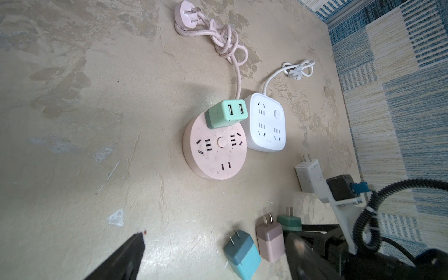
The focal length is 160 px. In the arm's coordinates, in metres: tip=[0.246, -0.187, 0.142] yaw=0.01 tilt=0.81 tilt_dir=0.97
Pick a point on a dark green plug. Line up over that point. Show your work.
Dark green plug: pixel (290, 221)
Spot straight below the gripper: (161, 192)
Error right in the picture ≈ 0.223 m
Error up in the picture ≈ -0.065 m
Picture right, in the arm's axes = (cos(yaw), sin(yaw)) = (cos(0.01), sin(0.01)) = (1.000, 0.010)
Picture up, in the arm's axes = (-sin(yaw), cos(yaw)) = (-0.010, 1.000)
Move = error right · picture right + error up · picture up = 0.223 · (1.000, 0.010) + (-0.065) · (-0.010, 1.000) = (0.224, -0.063) m
New position = tip + move = (0.246, -0.187) + (0.224, -0.063) = (0.470, -0.250) m
Distance to move = √(0.224² + (-0.063)²) = 0.233 m
Lined up before moving (within 0.02 m)? 0.233 ≥ 0.02, so no
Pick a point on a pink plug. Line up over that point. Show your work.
Pink plug: pixel (270, 238)
Spot straight below the gripper: (161, 192)
Error right in the picture ≈ 0.168 m
Error up in the picture ≈ -0.080 m
Picture right, in the arm's axes = (cos(yaw), sin(yaw)) = (cos(0.01), sin(0.01)) = (1.000, 0.010)
Picture up, in the arm's axes = (-sin(yaw), cos(yaw)) = (-0.010, 1.000)
Move = error right · picture right + error up · picture up = 0.168 · (1.000, 0.010) + (-0.080) · (-0.010, 1.000) = (0.169, -0.078) m
New position = tip + move = (0.246, -0.187) + (0.169, -0.078) = (0.415, -0.265) m
Distance to move = √(0.169² + (-0.078)²) = 0.186 m
Lined up before moving (within 0.02 m)? 0.186 ≥ 0.02, so no
